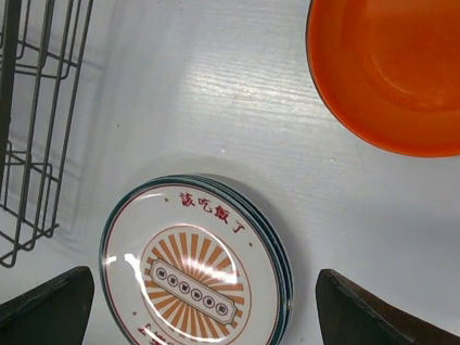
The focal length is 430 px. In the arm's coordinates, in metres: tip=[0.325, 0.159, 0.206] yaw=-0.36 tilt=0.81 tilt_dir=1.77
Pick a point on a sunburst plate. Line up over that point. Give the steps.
Sunburst plate: pixel (193, 279)
Where the gripper would land: (336, 202)
Offset right in the picture ≈ -0.112 m
Offset up in the picture ≈ -0.074 m
Picture right, in the arm's axes = (cos(yaw), sin(yaw)) = (cos(-0.36), sin(-0.36)) = (0.936, -0.352)
Picture up, in the arm's axes = (-sin(yaw), cos(yaw)) = (0.352, 0.936)
Move = offset right · picture right + offset up · picture up = -0.112 · (0.936, -0.352) + (-0.074) · (0.352, 0.936) = (-0.131, -0.030) m
New position = tip + move = (0.325, 0.159) + (-0.131, -0.030) = (0.194, 0.129) m
Length of the move = √((-0.131)² + (-0.030)²) = 0.134 m
Lined up before the move (within 0.02 m)? 0.134 ≥ 0.02, so no
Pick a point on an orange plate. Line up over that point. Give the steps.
Orange plate: pixel (436, 52)
Where the gripper would land: (336, 202)
Offset right in the picture ≈ 0.057 m
Offset up in the picture ≈ 0.097 m
Picture right, in the arm's axes = (cos(yaw), sin(yaw)) = (cos(-0.36), sin(-0.36)) = (0.936, -0.352)
Picture up, in the arm's axes = (-sin(yaw), cos(yaw)) = (0.352, 0.936)
Move = offset right · picture right + offset up · picture up = 0.057 · (0.936, -0.352) + 0.097 · (0.352, 0.936) = (0.087, 0.071) m
New position = tip + move = (0.325, 0.159) + (0.087, 0.071) = (0.412, 0.230) m
Length of the move = √(0.087² + 0.071²) = 0.112 m
Lined up before the move (within 0.02 m)? 0.112 ≥ 0.02, so no
